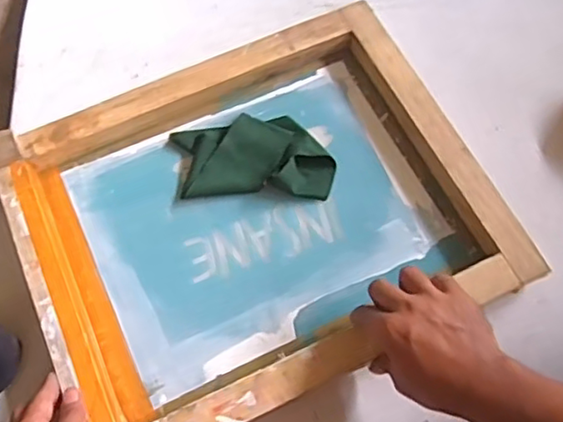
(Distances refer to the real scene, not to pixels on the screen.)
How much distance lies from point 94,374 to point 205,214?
0.194 m

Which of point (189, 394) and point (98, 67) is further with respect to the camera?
point (98, 67)

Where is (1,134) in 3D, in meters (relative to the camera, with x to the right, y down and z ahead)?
(-0.309, -0.084, 0.664)

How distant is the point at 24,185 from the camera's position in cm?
65.6

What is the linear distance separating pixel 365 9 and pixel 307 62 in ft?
0.326

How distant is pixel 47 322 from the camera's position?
1.990ft

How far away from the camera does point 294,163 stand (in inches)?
26.80

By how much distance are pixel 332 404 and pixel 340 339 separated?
7.2 cm

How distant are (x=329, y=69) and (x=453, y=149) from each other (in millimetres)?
176

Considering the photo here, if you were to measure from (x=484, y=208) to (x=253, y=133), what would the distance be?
0.254 m

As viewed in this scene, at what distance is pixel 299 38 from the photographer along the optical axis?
28.20 inches

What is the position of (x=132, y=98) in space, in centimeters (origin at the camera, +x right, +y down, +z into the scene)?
(-16.8, -12.6, 68.1)

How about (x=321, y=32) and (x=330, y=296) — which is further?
(x=321, y=32)

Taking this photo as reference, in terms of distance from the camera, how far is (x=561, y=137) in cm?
70.0

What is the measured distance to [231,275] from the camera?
652 millimetres

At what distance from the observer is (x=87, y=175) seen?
688 mm

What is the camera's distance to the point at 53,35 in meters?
0.738

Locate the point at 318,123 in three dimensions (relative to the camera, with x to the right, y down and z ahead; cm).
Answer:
(4.2, -10.2, 71.1)

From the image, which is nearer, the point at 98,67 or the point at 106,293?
the point at 106,293

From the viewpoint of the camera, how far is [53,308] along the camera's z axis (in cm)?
61.2

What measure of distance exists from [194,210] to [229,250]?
0.060 m
